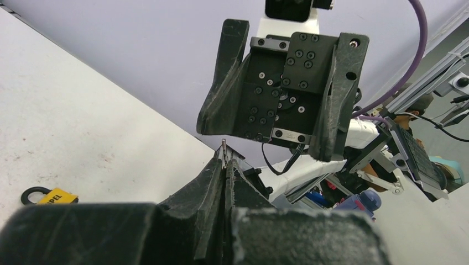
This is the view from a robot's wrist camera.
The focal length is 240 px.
<question>Tell me the sideways distance I'd have to cover to line up with the padlock. Roughly is fine. Don't use digits.</question>
<answer>Ten inches to the left</answer>
